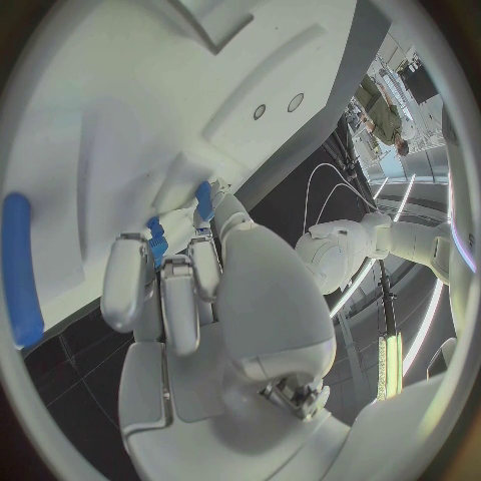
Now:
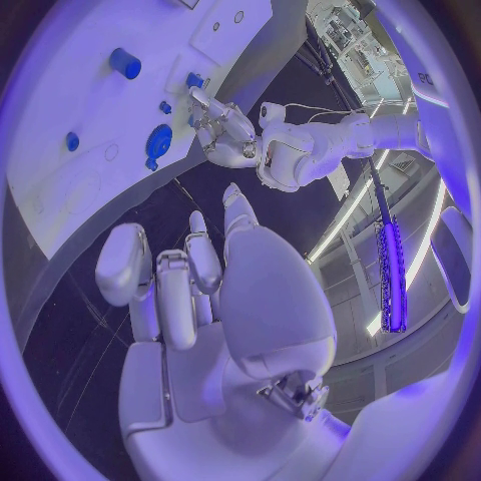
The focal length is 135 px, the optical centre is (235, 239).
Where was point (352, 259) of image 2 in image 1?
[347, 342]
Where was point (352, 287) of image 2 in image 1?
[344, 370]
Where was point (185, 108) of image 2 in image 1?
[190, 215]
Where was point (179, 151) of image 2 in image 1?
[179, 247]
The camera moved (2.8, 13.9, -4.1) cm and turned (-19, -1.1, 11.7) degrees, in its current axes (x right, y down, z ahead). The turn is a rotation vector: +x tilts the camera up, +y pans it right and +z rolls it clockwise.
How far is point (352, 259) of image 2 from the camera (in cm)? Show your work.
Match in image 1: (347, 342)
Lens distortion: too large to triangulate
Estimated depth ≈ 196.0 cm
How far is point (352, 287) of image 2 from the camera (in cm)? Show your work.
Match in image 1: (344, 370)
Lens distortion: too large to triangulate
Estimated depth ≈ 208.6 cm
